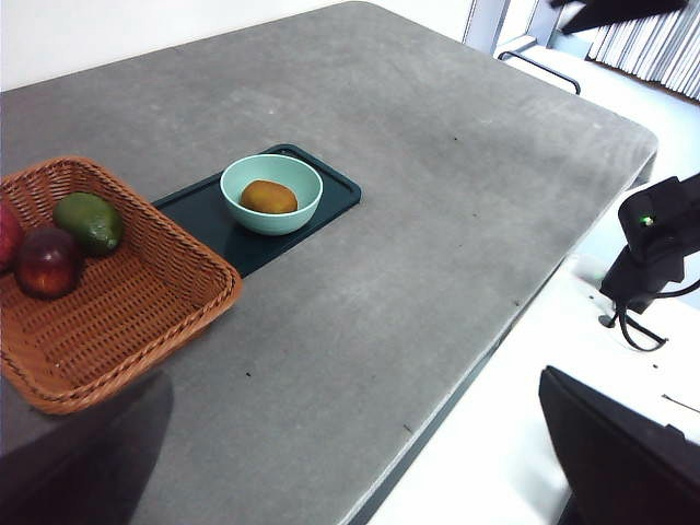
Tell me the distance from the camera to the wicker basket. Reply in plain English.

Along the camera's viewing axis, the wicker basket is 457 mm out.

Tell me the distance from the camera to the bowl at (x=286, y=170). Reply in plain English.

Along the camera's viewing axis, the bowl at (x=286, y=170) is 642 mm out.

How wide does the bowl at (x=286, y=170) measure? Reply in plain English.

The estimated width of the bowl at (x=286, y=170) is 116 mm.

